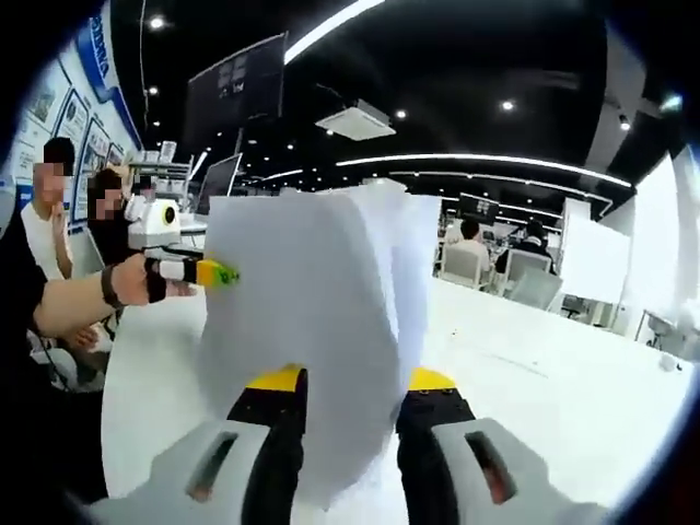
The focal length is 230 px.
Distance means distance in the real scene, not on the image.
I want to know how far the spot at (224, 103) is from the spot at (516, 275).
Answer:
I get 2.43 m.
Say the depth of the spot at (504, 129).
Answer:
It's about 2.47 m away.
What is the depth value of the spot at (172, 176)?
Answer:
It's roughly 3.42 m from the lens.
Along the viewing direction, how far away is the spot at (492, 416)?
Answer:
Roughly 0.20 m from the viewpoint.
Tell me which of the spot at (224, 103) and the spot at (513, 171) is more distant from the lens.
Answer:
The spot at (513, 171) is the more distant one.
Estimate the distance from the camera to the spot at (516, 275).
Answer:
Looks like 1.75 m.
